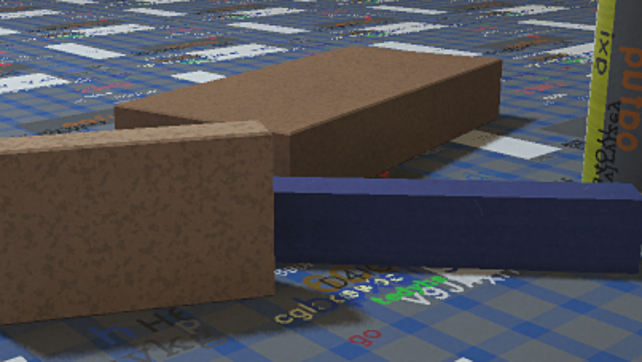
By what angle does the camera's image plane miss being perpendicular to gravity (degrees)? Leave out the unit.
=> 73
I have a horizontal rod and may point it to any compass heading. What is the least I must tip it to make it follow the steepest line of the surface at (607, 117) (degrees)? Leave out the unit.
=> 90
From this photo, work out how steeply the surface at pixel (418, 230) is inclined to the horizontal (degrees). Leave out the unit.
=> 90
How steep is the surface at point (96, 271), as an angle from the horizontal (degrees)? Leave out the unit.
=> 90
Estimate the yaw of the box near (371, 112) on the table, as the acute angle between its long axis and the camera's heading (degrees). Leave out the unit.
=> 33
